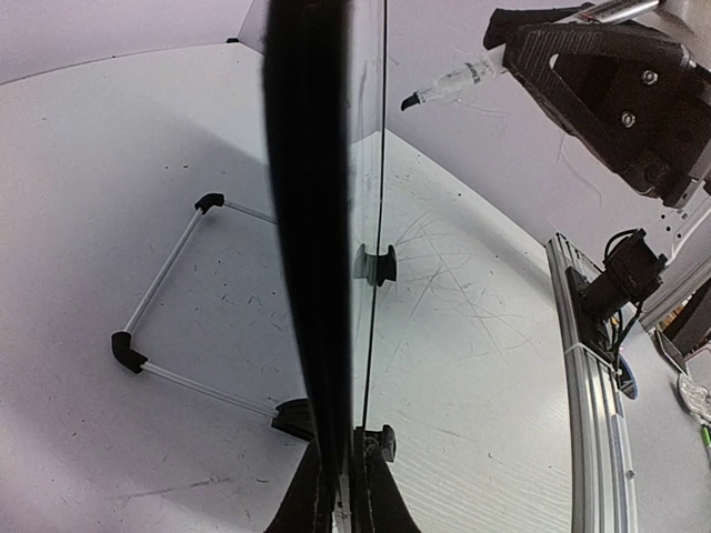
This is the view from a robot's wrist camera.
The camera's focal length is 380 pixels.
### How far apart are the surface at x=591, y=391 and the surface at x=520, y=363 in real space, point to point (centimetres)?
12.0 centimetres

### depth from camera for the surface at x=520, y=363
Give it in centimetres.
35.6 centimetres

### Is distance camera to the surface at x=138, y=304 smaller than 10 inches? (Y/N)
Y

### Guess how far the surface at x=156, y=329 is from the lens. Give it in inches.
8.1 inches

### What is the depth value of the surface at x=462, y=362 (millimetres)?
316 millimetres

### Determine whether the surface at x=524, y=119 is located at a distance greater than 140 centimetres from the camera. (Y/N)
N

